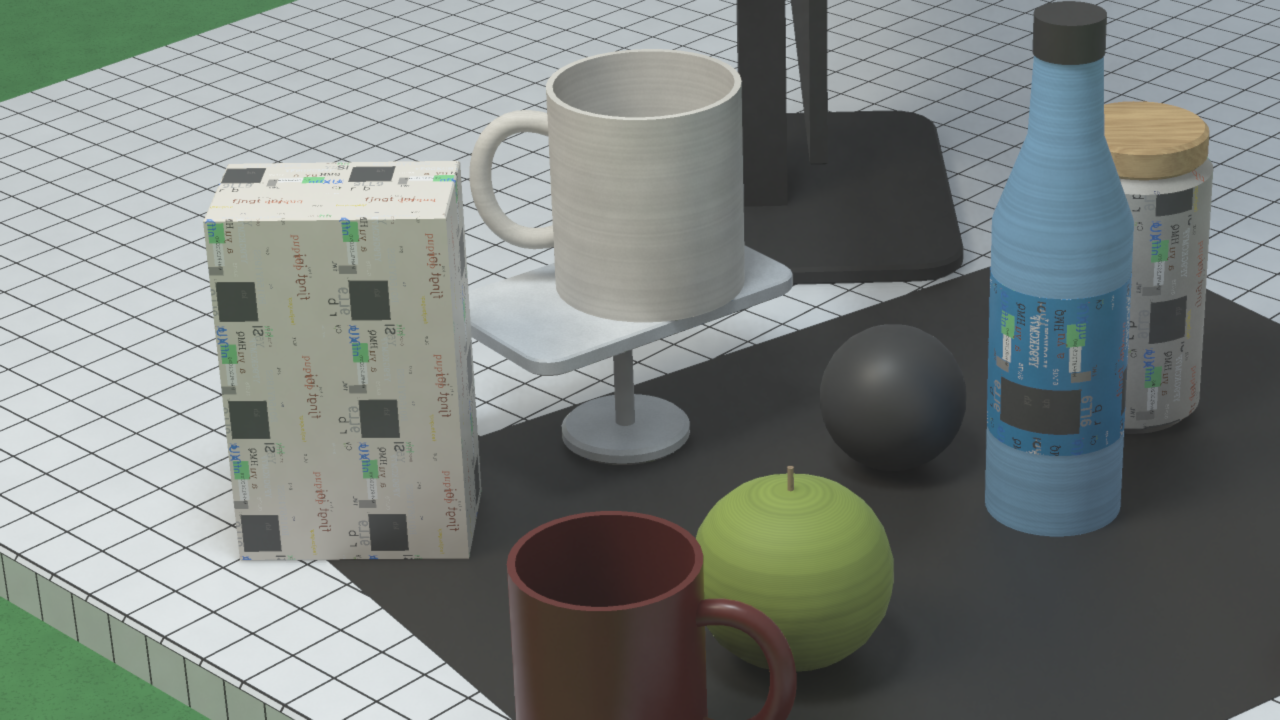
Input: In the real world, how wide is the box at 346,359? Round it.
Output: 0.1 meters
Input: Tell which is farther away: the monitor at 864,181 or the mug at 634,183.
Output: The monitor
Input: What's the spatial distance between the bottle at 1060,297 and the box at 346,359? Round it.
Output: 0.3 meters
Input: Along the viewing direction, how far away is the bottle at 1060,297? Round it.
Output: 1.2 meters
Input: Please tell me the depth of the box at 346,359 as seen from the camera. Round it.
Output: 1.2 meters
